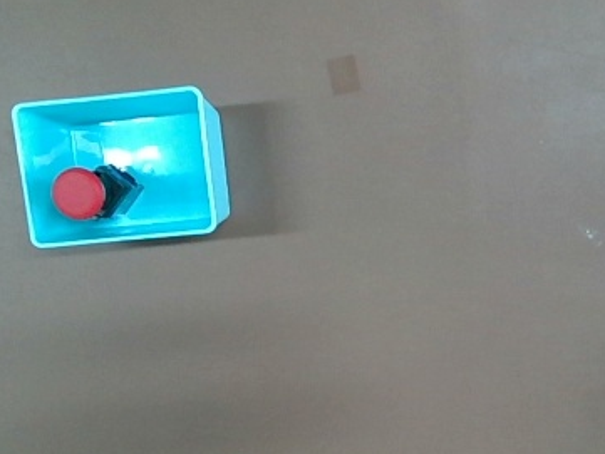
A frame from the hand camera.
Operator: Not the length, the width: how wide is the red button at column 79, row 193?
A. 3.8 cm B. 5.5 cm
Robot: A.
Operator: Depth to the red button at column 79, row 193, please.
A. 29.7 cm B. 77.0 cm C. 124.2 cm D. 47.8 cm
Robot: D.
